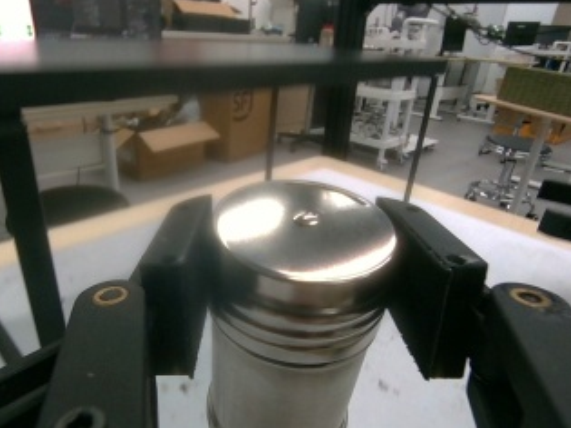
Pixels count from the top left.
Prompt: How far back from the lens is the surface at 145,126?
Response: 2.35 meters.

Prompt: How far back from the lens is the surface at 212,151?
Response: 2.75 meters.

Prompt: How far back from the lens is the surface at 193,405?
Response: 0.26 meters.

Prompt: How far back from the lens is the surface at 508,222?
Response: 0.62 meters.

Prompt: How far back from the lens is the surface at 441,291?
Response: 0.07 meters.

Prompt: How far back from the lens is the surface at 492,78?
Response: 5.21 meters.

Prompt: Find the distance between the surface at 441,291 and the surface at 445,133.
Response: 4.46 meters.

